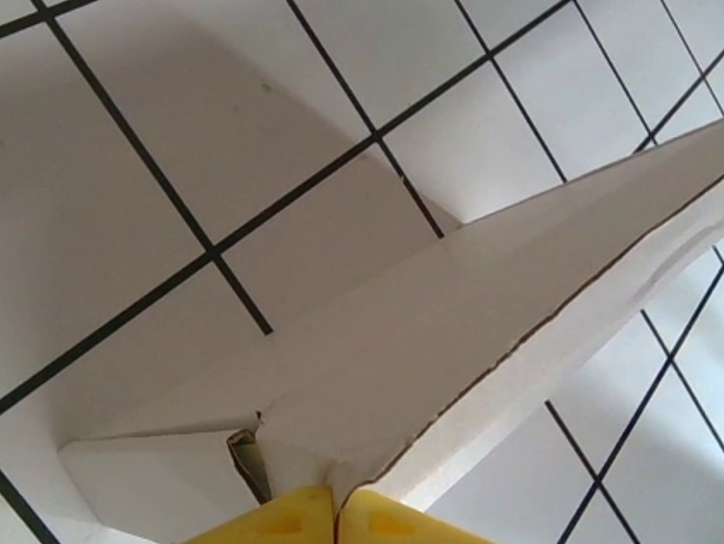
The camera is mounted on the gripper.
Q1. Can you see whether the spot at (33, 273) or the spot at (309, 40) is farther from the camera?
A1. The spot at (309, 40)

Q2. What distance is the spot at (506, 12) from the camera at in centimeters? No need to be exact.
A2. 38 centimetres

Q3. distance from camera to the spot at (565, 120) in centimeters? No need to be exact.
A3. 39 centimetres

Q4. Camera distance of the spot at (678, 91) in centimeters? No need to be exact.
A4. 47 centimetres

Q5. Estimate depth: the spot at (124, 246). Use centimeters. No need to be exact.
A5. 23 centimetres

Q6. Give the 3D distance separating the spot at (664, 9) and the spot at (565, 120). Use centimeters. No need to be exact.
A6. 17 centimetres

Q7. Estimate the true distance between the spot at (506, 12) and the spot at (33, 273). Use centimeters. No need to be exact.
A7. 29 centimetres

